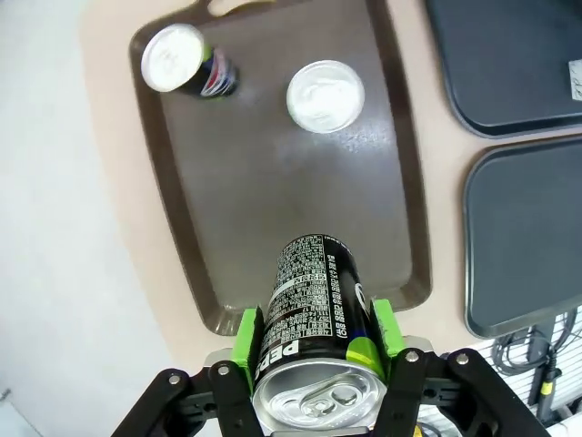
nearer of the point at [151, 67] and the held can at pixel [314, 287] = held can at pixel [314, 287]
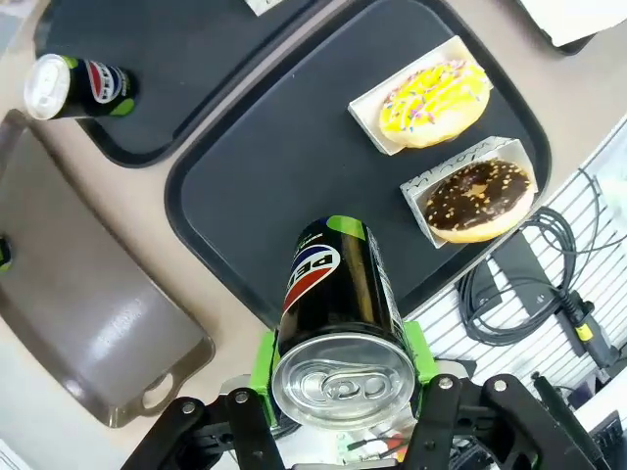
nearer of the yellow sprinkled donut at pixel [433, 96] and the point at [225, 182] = yellow sprinkled donut at pixel [433, 96]
